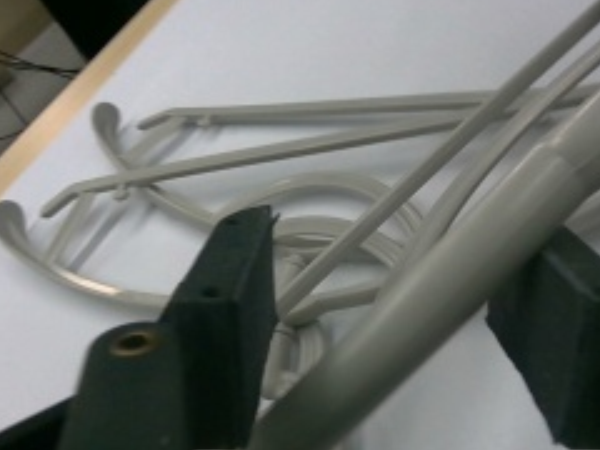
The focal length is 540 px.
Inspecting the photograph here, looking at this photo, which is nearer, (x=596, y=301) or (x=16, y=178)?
(x=596, y=301)

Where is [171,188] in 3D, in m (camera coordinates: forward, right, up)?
(0.333, -0.077, 0.022)

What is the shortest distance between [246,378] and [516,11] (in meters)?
0.319

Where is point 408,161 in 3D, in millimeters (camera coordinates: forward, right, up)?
(272, 56, 33)

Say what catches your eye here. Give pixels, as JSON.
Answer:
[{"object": "thin crossbar", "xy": [486, 118]}]

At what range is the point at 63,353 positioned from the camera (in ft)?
0.909

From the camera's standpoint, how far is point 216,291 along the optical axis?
0.077 metres

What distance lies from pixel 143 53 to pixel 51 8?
94.5 cm

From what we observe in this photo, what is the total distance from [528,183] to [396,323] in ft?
0.099

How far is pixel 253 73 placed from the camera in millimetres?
385

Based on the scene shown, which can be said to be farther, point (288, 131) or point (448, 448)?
point (288, 131)

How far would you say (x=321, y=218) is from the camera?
0.871 ft

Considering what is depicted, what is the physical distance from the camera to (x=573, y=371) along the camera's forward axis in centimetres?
7.2

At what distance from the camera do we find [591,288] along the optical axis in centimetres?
7.0

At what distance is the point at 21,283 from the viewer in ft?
1.077

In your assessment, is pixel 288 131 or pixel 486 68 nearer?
pixel 486 68

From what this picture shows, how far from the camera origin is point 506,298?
95mm

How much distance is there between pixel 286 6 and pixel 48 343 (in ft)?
1.004
